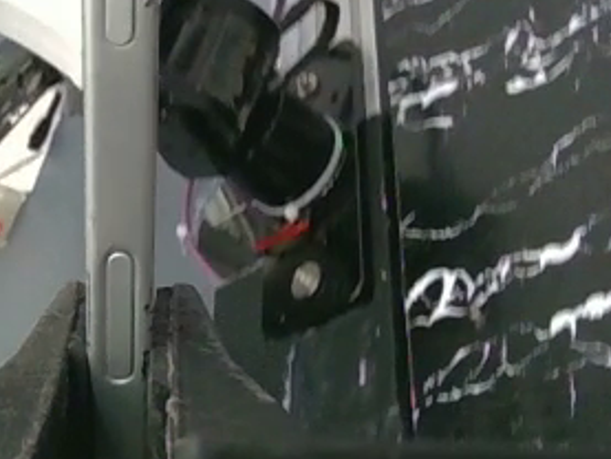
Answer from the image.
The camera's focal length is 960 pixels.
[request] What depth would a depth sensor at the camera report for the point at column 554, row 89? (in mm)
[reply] The scene depth at the point at column 554, row 89 is 473 mm.
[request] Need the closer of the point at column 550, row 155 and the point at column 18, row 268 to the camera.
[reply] Comparing the point at column 550, row 155 and the point at column 18, row 268, the smaller distance from the camera belongs to the point at column 550, row 155.
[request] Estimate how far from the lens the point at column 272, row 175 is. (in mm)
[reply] In this image, the depth of the point at column 272, row 175 is roughly 520 mm.
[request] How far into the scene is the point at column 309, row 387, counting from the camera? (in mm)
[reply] The estimated depth of the point at column 309, row 387 from the camera is 486 mm.
